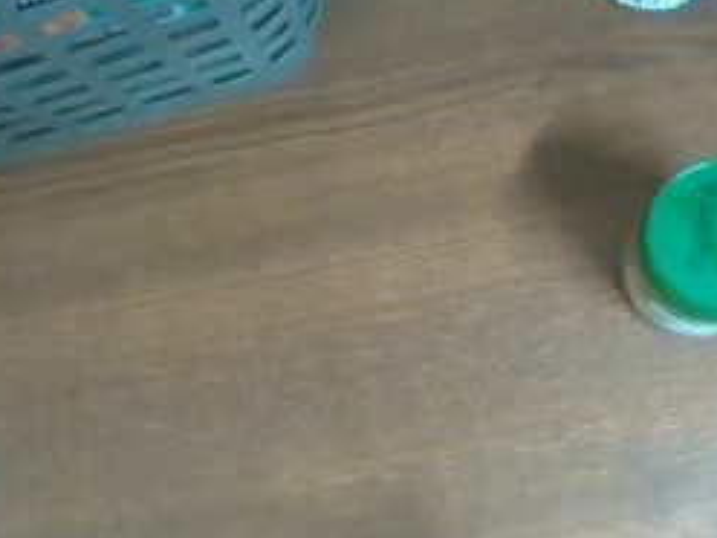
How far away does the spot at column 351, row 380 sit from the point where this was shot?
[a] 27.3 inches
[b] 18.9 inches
[b] 18.9 inches
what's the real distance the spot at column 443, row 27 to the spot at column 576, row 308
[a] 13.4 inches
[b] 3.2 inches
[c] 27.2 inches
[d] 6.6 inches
[d] 6.6 inches
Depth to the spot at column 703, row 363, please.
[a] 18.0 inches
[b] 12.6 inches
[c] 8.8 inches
[a] 18.0 inches
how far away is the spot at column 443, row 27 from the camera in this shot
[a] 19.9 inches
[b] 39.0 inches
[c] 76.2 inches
[a] 19.9 inches
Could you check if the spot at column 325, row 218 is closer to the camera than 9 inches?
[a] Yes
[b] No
[b] No
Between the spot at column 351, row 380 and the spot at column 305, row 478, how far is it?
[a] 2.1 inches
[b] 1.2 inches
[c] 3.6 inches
[a] 2.1 inches
